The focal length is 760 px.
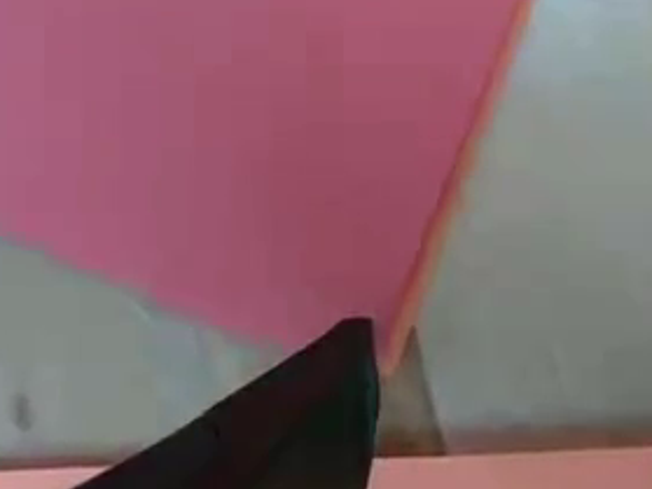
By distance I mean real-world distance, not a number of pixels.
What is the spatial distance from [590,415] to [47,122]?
0.090 m

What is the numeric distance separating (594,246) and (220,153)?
0.055 meters

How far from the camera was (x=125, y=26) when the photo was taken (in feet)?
0.382

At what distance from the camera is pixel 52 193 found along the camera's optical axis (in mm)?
123

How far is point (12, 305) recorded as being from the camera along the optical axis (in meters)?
0.126

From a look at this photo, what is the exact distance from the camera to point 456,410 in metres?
0.107

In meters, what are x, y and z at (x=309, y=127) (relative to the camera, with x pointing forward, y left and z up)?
(0.110, 0.002, 0.017)

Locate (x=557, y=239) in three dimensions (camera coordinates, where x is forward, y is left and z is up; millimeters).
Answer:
(100, -32, 1)

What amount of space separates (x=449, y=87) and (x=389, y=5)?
0.046 feet

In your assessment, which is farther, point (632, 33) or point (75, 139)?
point (75, 139)

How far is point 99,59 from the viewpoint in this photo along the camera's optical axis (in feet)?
0.388

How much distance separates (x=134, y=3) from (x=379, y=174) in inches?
1.70

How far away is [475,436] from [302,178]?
44 mm

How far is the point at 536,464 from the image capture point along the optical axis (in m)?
0.105

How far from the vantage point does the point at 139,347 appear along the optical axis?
120mm

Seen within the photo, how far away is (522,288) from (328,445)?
0.037m

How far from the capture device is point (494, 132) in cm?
10.1

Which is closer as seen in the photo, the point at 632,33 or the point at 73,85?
the point at 632,33

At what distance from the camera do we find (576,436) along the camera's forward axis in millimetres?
102

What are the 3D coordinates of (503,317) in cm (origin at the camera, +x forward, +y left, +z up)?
(10.3, -2.5, -1.0)
